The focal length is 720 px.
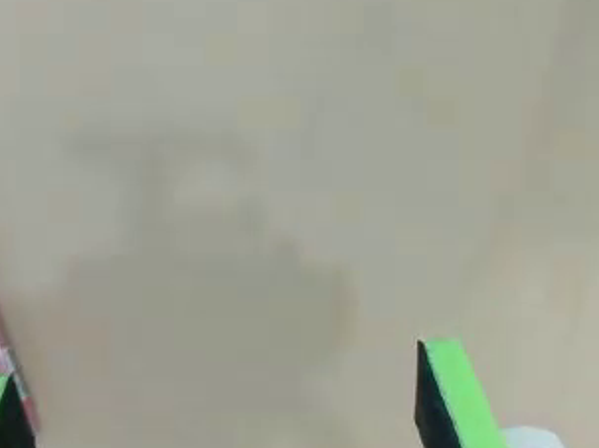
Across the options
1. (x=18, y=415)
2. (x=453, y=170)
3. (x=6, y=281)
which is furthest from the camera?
(x=453, y=170)

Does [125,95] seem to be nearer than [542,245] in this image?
Yes

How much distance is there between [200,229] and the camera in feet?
1.10

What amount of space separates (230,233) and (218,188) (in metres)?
0.02

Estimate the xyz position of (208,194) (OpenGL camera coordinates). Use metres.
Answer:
(-0.042, 0.014, -0.335)

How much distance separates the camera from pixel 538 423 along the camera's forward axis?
36.0 centimetres

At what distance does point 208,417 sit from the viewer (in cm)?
33.7

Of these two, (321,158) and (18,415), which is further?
(321,158)

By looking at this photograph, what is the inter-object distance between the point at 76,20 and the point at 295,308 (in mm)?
175

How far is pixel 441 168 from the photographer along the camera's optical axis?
0.35 m

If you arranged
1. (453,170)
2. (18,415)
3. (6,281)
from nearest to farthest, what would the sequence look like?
(18,415) < (6,281) < (453,170)

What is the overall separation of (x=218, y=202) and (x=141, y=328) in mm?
70

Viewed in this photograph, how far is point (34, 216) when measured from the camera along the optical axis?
32.4cm

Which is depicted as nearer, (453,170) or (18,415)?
(18,415)

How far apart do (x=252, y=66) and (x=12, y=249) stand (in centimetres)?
14.5

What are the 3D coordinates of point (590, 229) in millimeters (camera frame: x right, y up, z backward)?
(155, -5, -362)

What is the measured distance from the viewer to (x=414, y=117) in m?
0.35

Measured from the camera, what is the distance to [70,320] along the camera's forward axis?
327 mm

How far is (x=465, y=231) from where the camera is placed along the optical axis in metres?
0.35

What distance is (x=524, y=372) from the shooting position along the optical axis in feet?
1.17

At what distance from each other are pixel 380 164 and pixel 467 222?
53 millimetres

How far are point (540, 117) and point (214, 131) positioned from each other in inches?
6.59

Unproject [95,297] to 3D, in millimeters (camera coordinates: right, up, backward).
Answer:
(-95, -35, -328)
